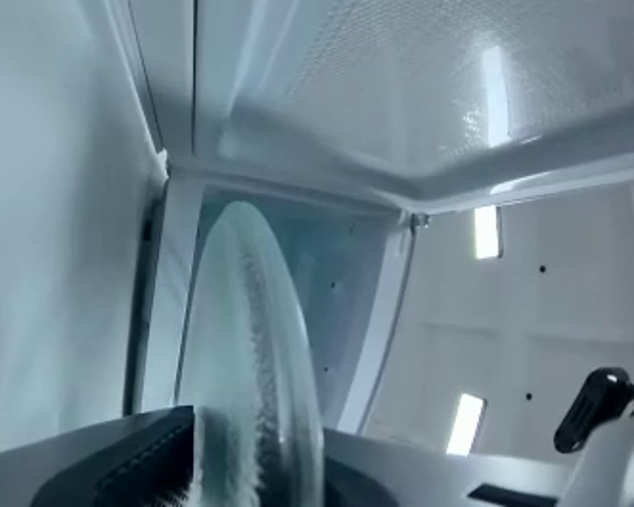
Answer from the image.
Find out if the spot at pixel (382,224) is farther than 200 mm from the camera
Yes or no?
yes
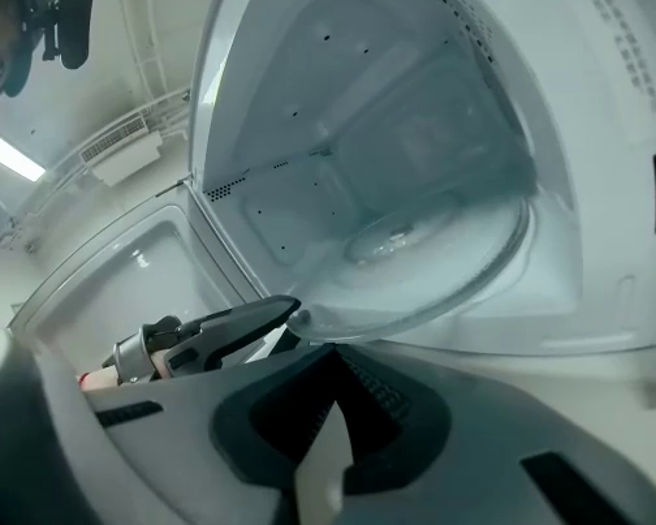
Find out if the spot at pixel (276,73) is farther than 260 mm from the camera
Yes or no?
no
